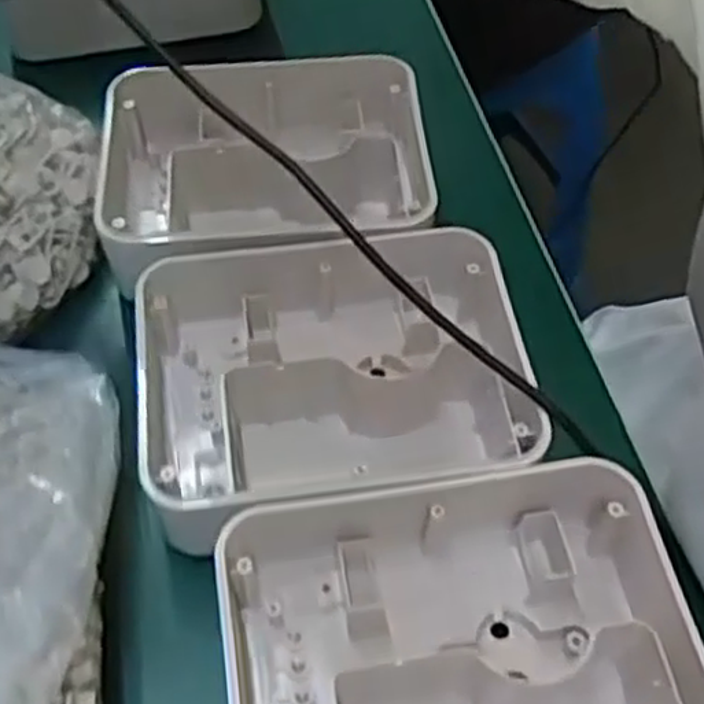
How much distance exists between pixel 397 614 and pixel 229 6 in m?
0.302

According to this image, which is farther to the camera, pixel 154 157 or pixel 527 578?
pixel 154 157

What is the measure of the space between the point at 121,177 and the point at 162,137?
2.5 cm

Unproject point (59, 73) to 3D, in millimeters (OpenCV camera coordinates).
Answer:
(-144, -137, 445)

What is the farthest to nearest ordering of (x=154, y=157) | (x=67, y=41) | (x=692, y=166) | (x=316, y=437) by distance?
(x=692, y=166), (x=67, y=41), (x=154, y=157), (x=316, y=437)

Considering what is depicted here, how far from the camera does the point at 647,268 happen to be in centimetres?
119.2

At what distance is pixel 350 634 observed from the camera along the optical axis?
29.1cm

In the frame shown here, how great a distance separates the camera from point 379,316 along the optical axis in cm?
35.0

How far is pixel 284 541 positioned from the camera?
29.7 centimetres

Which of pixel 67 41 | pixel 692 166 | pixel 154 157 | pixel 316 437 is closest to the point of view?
pixel 316 437

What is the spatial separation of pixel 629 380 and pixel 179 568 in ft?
0.782

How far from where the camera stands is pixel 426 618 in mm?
296

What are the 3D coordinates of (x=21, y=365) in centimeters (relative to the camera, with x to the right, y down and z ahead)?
(-10.9, 0.5, 29.8)

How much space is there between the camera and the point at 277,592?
0.291 meters

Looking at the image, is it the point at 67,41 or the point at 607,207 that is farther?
the point at 607,207

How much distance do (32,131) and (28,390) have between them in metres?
0.121

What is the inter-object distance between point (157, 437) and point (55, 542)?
0.086m

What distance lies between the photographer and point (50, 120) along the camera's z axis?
1.217 feet

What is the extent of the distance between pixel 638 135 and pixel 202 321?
0.900 m

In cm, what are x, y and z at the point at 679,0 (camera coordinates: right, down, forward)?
(9.7, -10.5, 27.6)

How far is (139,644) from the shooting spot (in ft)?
0.940

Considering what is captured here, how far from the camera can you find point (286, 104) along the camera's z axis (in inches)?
15.54

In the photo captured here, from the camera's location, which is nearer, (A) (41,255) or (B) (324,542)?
(B) (324,542)
